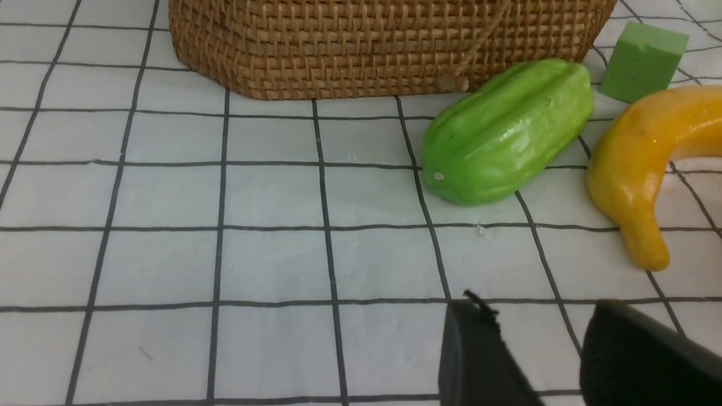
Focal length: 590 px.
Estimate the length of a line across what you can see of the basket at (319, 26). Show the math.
Physical size: about 24.5 cm
Edge pixels: (169, 27), (602, 27)
Size in pixels = 602 - 169 = 433 px
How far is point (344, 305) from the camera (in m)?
0.237
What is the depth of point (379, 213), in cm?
27.4
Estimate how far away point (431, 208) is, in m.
0.279
